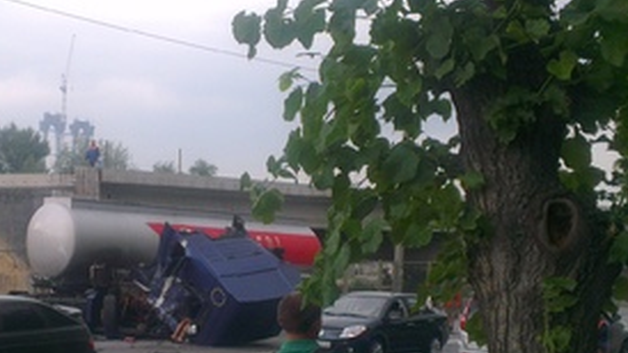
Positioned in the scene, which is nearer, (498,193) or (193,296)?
(498,193)

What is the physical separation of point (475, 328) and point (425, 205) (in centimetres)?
45

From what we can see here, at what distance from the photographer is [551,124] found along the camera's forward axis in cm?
350

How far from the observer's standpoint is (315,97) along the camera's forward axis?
11.4ft

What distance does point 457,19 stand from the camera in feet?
11.1

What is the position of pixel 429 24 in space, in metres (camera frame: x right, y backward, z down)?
(0.29, -3.36, -0.39)

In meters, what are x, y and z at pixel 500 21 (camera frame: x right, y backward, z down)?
(0.47, -3.39, -0.39)

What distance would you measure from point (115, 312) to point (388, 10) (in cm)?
2760

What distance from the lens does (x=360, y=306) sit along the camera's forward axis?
26.4 m

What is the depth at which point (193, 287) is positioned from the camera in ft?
93.9

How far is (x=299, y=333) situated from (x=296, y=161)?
2.08 meters

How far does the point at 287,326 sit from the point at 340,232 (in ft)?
6.57

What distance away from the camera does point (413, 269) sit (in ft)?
160

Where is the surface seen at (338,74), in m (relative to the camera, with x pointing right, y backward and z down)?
(0.06, -3.39, -0.26)

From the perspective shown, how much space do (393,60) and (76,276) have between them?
2833cm

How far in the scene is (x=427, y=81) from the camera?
136 inches

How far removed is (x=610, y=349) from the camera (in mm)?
23635

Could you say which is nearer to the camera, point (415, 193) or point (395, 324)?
point (415, 193)

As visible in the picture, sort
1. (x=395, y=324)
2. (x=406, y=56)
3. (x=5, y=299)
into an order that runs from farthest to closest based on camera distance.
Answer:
(x=395, y=324) → (x=5, y=299) → (x=406, y=56)

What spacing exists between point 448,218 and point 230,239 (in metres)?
25.5

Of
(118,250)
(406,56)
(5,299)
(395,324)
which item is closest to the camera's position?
(406,56)

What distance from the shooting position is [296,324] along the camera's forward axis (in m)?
5.52

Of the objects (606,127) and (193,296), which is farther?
(193,296)
